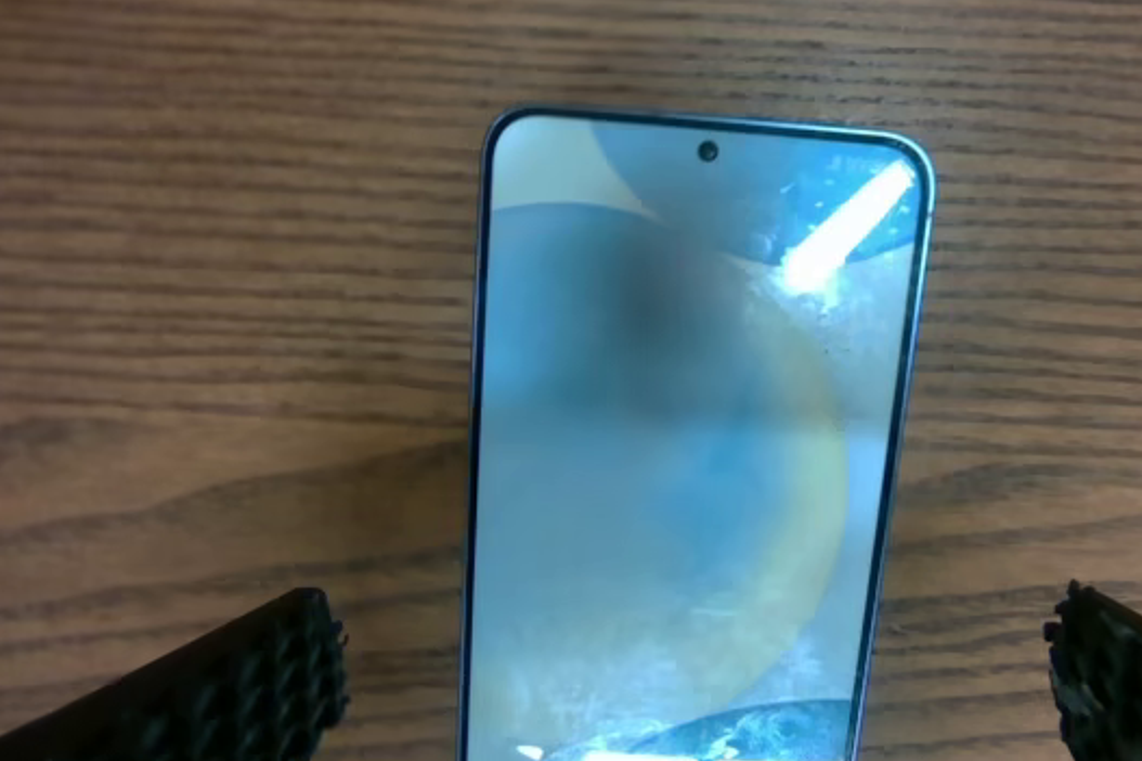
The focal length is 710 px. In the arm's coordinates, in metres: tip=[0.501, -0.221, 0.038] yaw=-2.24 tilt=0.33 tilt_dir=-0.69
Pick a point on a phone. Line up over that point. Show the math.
Phone: at (703, 241)
Going straight down, the gripper lands at: (671, 551)
Gap right in the picture ≈ 0.004 m
Gap up in the picture ≈ 0.054 m
Picture right, in the arm's axes = (cos(yaw), sin(yaw)) = (cos(-2.24), sin(-2.24)) = (-0.620, -0.784)
Picture up, in the arm's axes = (-sin(yaw), cos(yaw)) = (0.784, -0.620)
Move = gap right · picture right + gap up · picture up = 0.004 · (-0.620, -0.784) + 0.054 · (0.784, -0.620) = (0.040, -0.037) m
Target = tip + move = (0.501, -0.221) + (0.040, -0.037) = (0.541, -0.258) m
Length of the move = √(0.040² + (-0.037)²) = 0.054 m
Lined up already (within 0.02 m)? 0.054 ≥ 0.02, so no
